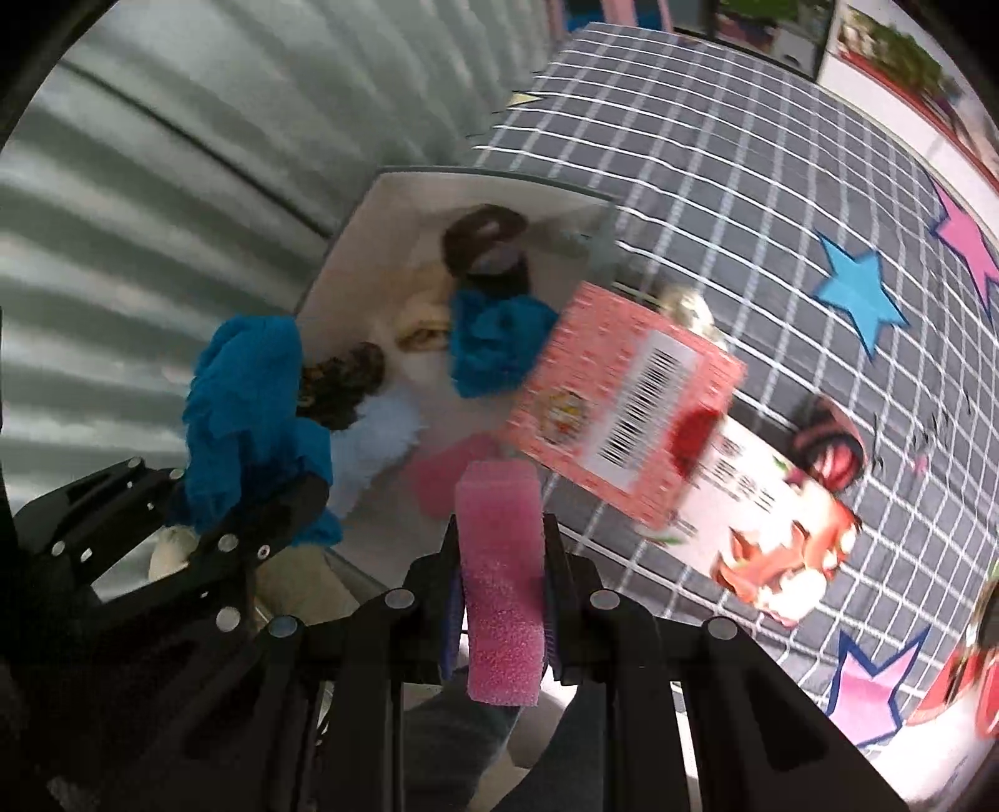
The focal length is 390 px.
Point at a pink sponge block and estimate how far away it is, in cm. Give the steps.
Location: (431, 475)
Endpoints: (418, 504), (474, 434)
Apparent size = √((474 − 418)² + (504 − 434)²) = 90 px
Actual size ≈ 7.1 cm
Distance = focal length × actual size ÷ apparent size = 390 × 7.1 ÷ 90 = 30.8 cm
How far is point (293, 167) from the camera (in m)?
0.56
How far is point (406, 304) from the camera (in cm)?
29.6
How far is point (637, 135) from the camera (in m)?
0.30
